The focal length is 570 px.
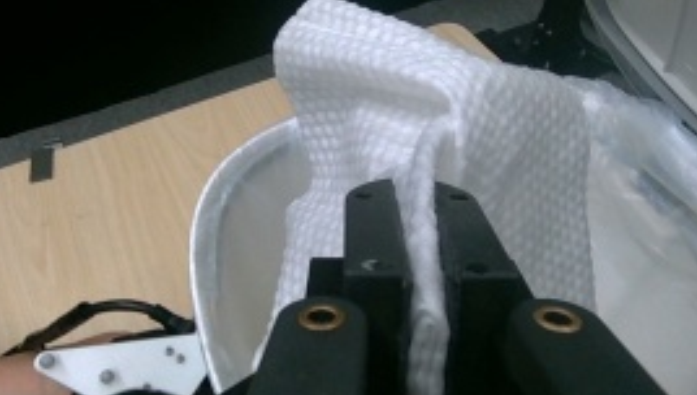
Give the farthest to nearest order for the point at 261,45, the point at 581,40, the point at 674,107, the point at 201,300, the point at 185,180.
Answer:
the point at 581,40 → the point at 261,45 → the point at 185,180 → the point at 674,107 → the point at 201,300

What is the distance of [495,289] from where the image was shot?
7.6 cm

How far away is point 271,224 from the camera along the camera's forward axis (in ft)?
0.875

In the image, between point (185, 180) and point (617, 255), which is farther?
point (185, 180)

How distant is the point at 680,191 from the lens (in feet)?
0.740

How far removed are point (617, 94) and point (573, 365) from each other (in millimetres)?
234

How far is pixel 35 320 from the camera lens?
0.461m

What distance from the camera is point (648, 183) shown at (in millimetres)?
241

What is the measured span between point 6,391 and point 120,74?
1.102m

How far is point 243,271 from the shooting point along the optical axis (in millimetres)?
254

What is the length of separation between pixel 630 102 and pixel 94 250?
44.2cm

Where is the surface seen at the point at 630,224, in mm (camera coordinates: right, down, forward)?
(125, 12, 250)

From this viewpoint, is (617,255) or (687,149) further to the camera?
(617,255)

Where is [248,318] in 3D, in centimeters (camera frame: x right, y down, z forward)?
(-4.4, 5.3, 24.7)

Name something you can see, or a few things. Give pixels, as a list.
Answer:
- paper towel (422,118)

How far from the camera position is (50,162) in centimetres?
57.0

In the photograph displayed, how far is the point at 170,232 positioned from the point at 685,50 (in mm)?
426

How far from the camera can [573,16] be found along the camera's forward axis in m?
1.639
